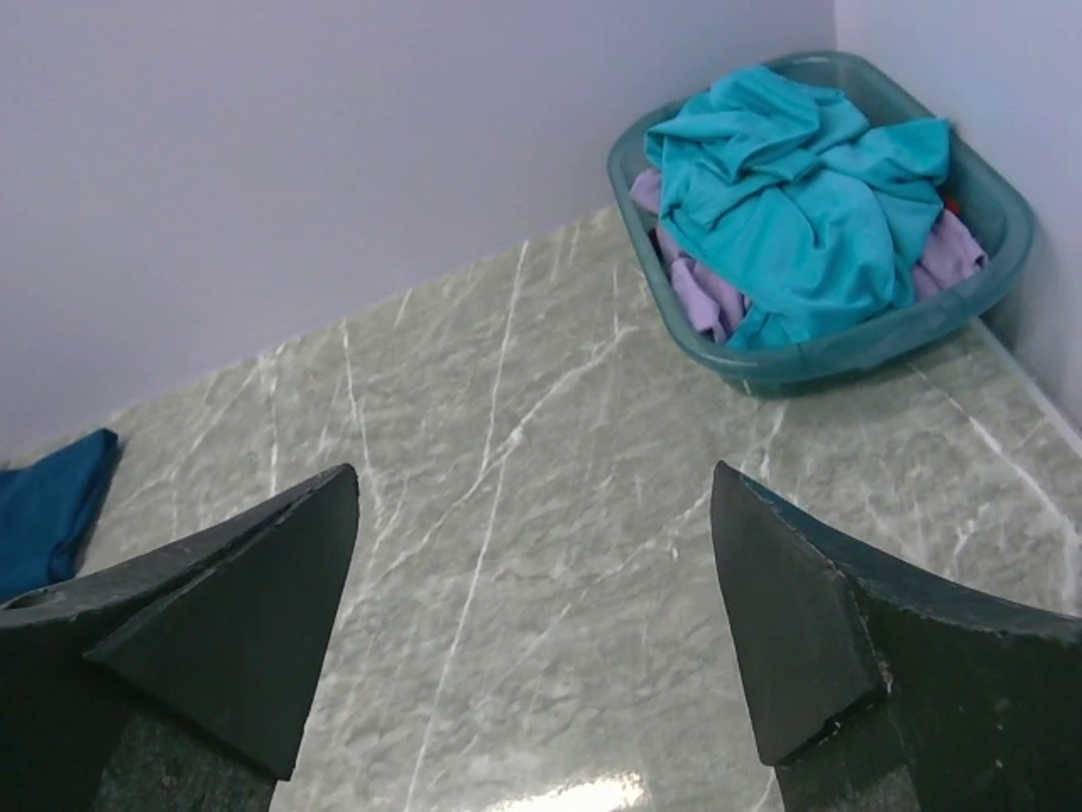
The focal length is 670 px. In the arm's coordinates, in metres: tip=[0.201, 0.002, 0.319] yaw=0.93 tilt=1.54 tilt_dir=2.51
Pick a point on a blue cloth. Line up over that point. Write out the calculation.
Blue cloth: pixel (808, 207)
Going straight down, the gripper lands at: (751, 749)
Error right in the image: about 0.114 m
Error up in the image: about 0.342 m
Image right, in the arm's axes = (cos(yaw), sin(yaw)) = (cos(0.93), sin(0.93)) = (0.598, 0.802)
Image up, in the arm's axes = (-sin(yaw), cos(yaw)) = (-0.802, 0.598)
Move = error right * image right + error up * image up = 0.114 * (0.598, 0.802) + 0.342 * (-0.802, 0.598) = (-0.206, 0.296) m
Goal = tip + move = (0.201, 0.002) + (-0.206, 0.296) = (-0.005, 0.298) m
Length of the move = sqrt((-0.206)^2 + 0.296^2) = 0.361 m
Lined up already (within 0.02 m)? 0.361 >= 0.02, so no
